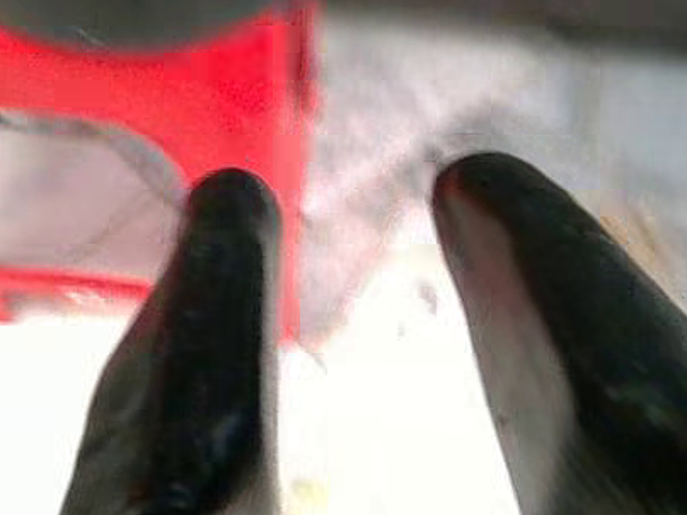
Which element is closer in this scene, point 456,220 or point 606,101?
point 456,220

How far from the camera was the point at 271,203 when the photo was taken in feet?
0.319

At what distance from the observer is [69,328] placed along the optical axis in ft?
2.222

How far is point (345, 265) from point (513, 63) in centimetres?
34.2

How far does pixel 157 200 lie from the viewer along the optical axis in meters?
0.731

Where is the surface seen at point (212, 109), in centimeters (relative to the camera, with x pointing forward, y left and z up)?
(33.1, 6.4, 7.2)

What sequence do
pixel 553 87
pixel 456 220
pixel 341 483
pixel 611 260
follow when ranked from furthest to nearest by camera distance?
1. pixel 553 87
2. pixel 341 483
3. pixel 456 220
4. pixel 611 260

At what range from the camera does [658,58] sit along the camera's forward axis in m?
0.896

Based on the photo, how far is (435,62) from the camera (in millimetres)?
842

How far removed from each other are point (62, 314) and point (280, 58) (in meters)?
0.462

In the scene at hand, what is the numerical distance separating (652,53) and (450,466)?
57.7 cm

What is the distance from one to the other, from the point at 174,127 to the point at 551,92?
0.625 metres

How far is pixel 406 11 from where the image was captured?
0.861 m

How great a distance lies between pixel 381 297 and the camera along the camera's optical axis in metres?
0.732

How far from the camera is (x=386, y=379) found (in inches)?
27.76

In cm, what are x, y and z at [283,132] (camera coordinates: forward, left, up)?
(37.2, 3.2, 6.8)

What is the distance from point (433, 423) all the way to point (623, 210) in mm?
337

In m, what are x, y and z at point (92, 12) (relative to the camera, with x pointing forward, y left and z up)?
(0.252, 0.096, 0.094)

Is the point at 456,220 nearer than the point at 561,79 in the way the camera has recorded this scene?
Yes

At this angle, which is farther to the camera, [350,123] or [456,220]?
[350,123]

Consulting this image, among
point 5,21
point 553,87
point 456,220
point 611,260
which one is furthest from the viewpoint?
point 553,87

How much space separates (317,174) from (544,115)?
0.287 meters

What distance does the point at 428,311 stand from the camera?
736 mm
